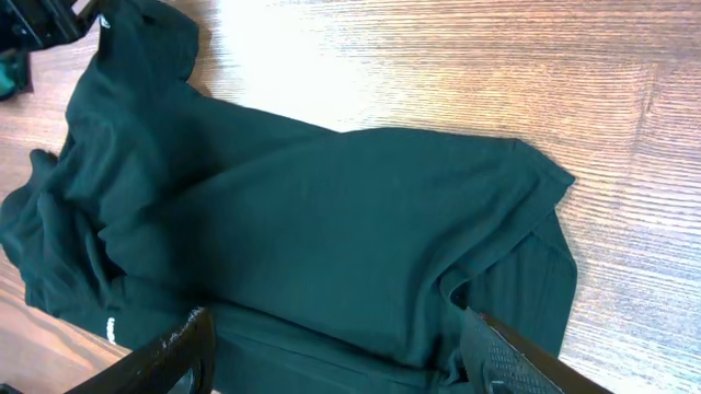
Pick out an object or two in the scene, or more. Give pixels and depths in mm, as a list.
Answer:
- cloth [328,219]: 302 mm

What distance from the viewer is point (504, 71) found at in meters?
0.25

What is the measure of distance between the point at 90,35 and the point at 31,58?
0.12 metres

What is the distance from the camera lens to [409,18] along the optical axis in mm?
273

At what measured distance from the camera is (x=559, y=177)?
237mm

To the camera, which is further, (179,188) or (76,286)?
(76,286)

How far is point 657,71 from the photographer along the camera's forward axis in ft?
0.71

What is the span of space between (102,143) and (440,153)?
1.200ft

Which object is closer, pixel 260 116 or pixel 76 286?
pixel 260 116

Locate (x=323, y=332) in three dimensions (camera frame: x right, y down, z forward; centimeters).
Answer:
(-2.0, 11.9, 30.9)

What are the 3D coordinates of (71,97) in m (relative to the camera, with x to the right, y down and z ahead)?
(-0.318, -0.113, 0.406)

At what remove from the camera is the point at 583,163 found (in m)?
0.23

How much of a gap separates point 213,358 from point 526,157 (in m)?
0.23

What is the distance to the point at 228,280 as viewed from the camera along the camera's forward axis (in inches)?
13.54

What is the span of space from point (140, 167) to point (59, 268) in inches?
5.83

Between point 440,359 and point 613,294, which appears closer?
point 613,294

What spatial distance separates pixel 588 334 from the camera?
236 millimetres

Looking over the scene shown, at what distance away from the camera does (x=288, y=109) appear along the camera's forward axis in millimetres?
317
